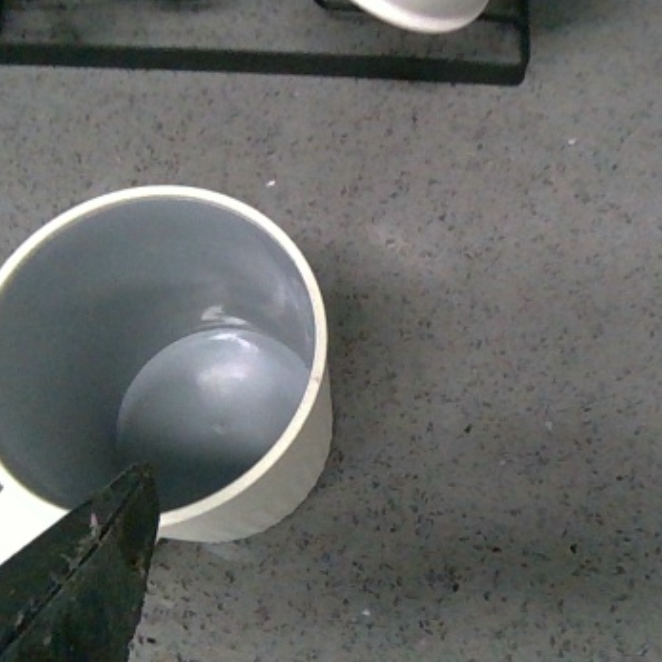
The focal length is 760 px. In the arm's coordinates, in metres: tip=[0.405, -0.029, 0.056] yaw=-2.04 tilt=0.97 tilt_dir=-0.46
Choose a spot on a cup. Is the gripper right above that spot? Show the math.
Cup: at (151, 331)
Going straight down, the gripper lands at: (416, 591)
Offset right in the picture ≈ -0.089 m
Offset up in the picture ≈ 0.079 m
Picture right, in the arm's axes = (cos(yaw), sin(yaw)) = (cos(-2.04), sin(-2.04)) = (-0.452, -0.892)
Picture up, in the arm's axes = (-sin(yaw), cos(yaw)) = (0.892, -0.452)
Move = offset right × picture right + offset up × picture up = -0.089 × (-0.452, -0.892) + 0.079 × (0.892, -0.452) = (0.111, 0.044) m
New position = tip + move = (0.405, -0.029) + (0.111, 0.044) = (0.516, 0.015) m
Length of the move = √(0.111² + 0.044²) = 0.119 m
Lined up (within 0.02 m)? 0.119 ≥ 0.02, so no
